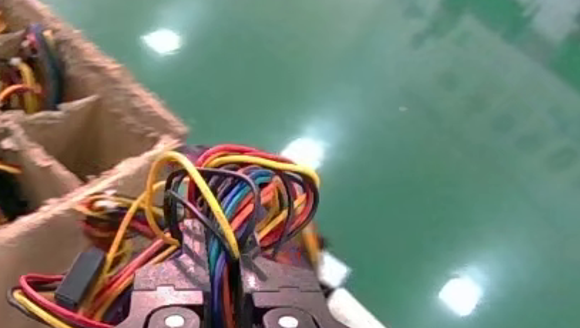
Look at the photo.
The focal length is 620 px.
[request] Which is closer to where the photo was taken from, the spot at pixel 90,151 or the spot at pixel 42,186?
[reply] The spot at pixel 42,186
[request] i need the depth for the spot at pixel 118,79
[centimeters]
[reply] 47.4 cm
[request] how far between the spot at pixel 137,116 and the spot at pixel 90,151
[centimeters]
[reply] 5.4 cm
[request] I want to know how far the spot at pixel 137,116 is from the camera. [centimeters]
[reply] 47.2 cm
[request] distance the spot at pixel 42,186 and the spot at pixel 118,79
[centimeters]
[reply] 11.5 cm
